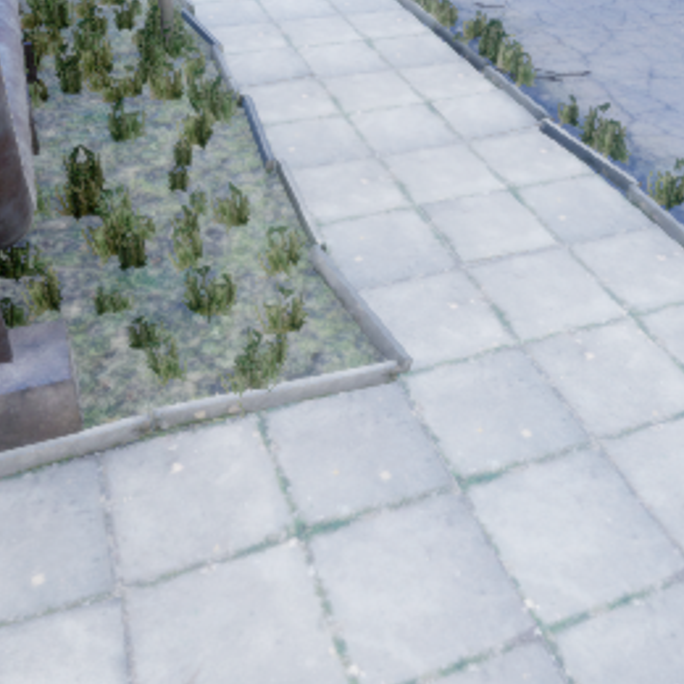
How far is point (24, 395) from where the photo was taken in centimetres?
516

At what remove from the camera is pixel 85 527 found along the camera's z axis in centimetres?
516

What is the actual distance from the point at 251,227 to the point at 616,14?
297 inches

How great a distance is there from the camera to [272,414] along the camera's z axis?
5.79 metres

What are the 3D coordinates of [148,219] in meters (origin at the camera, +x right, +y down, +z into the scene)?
(-1.62, -1.09, 7.17)

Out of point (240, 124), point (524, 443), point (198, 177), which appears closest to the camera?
point (524, 443)

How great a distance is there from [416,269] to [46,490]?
127 inches

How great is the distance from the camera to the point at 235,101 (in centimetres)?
889

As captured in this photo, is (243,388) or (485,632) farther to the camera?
(243,388)

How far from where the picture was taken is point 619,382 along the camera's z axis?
19.7ft

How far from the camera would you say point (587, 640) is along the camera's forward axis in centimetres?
462

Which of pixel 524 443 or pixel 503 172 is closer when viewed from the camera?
pixel 524 443

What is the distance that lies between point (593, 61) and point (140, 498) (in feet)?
26.5

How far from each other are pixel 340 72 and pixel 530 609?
708 cm

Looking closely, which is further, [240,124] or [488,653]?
[240,124]

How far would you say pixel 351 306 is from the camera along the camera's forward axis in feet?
21.3

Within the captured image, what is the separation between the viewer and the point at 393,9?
11646 millimetres

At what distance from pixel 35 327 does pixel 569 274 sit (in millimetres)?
4108

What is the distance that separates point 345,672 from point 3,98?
356 centimetres

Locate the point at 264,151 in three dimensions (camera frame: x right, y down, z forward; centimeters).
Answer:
(-75, -192, 815)

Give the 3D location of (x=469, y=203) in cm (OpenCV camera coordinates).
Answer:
(121, -133, 770)

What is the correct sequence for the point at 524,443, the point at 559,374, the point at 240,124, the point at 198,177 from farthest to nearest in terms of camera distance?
the point at 240,124
the point at 198,177
the point at 559,374
the point at 524,443

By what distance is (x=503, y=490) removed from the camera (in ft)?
17.5
